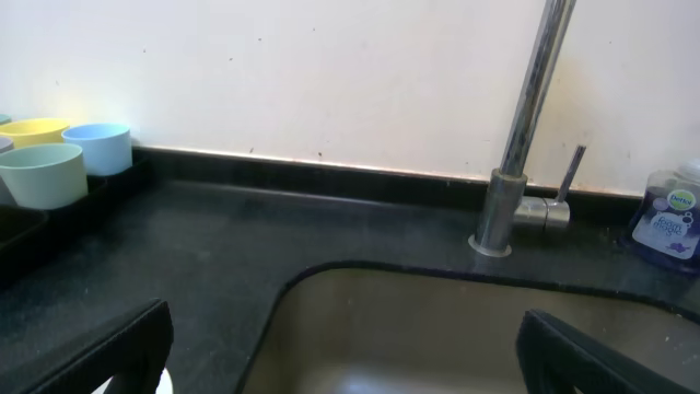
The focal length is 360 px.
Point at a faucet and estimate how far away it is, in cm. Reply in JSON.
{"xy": [511, 208], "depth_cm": 38.6}
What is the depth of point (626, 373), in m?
0.062
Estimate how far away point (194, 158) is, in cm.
51.6
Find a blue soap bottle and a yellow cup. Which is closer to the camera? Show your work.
Blue soap bottle: pixel (662, 235), depth ≈ 41.7 cm
Yellow cup: pixel (33, 131), depth ≈ 47.3 cm
Depths: 41.7 < 47.3
Answer: blue soap bottle
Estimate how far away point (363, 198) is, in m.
0.510
